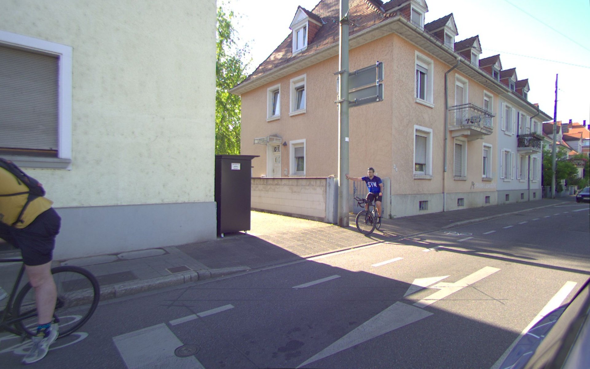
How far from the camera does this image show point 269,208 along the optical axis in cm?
1258

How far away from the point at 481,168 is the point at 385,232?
1269cm

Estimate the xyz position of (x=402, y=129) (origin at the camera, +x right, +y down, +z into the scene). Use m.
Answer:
(4.57, -2.04, 12.52)

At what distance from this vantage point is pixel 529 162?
2521cm

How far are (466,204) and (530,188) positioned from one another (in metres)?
13.1

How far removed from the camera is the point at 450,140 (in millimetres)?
15457

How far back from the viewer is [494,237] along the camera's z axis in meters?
8.58

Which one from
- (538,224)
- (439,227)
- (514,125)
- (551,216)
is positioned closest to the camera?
(439,227)

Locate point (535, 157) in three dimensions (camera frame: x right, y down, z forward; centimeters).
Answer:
(2107, -191, 2629)

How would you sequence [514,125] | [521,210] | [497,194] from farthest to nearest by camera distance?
[514,125] > [497,194] > [521,210]

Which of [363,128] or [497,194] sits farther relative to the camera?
[497,194]

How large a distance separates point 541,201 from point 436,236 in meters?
20.9

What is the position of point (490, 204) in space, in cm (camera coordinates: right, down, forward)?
(1241, 140, 1902)

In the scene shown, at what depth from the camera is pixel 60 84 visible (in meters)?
5.34

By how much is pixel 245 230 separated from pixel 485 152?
682 inches

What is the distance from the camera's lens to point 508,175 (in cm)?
2226

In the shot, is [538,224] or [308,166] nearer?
[538,224]

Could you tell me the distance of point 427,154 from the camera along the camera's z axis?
14319mm

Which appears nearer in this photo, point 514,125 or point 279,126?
point 279,126

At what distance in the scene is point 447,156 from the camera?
15.0 m

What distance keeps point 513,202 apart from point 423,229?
16.3 meters

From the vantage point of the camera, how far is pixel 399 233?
29.8ft

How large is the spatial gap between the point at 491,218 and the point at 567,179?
34112 millimetres
